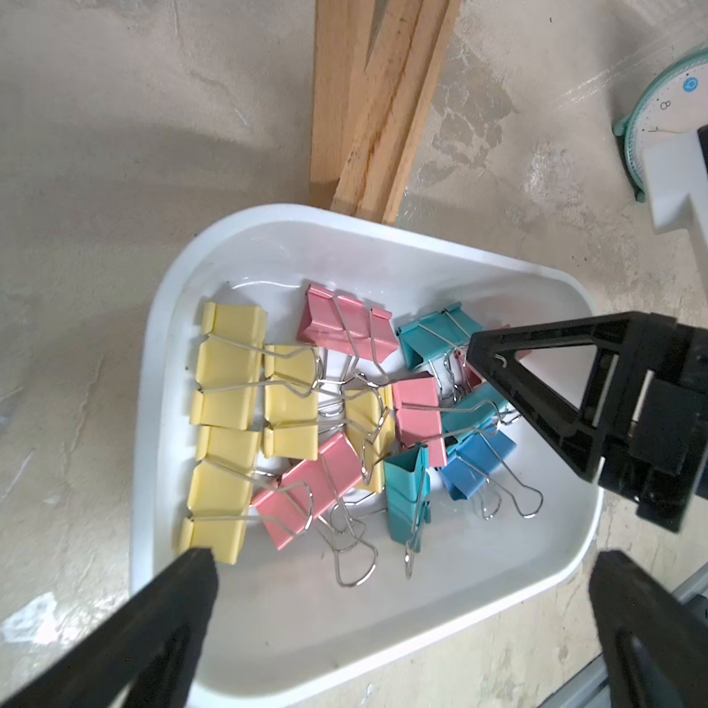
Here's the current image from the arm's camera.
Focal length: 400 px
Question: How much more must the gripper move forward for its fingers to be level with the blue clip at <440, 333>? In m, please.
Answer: 0.15 m in the pointing direction.

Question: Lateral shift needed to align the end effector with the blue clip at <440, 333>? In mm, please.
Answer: That's 19 mm to the right.

